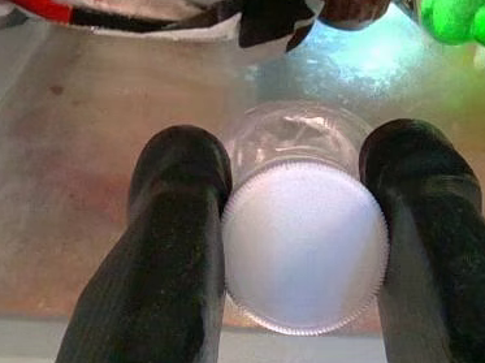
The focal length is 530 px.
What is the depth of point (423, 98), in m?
0.323
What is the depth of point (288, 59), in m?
0.334
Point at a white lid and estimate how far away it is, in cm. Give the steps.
Position in the image: (303, 246)
Opposite edges: (305, 161), (305, 333)
Apparent span = 333 − 161 = 172 px
Actual span ≈ 2.7 cm
Distance = focal length × actual span ÷ apparent span = 530 × 2.7 ÷ 172 = 8.3 cm
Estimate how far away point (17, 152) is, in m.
0.235
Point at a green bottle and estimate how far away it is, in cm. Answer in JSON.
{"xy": [483, 14], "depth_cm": 35.4}
